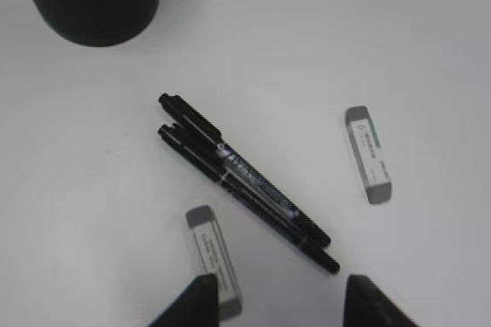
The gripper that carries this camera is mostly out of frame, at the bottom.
Q1. If the hand keeps moving straight where it points, how far until the fingertips are level with the pen holder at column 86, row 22, in inches? Digits only.
A1. 6.6

Q2. Lining up with the pen holder — what's the left/right and up/down move for the gripper, in inches?
A2. 4.4 to the left / 3.1 up

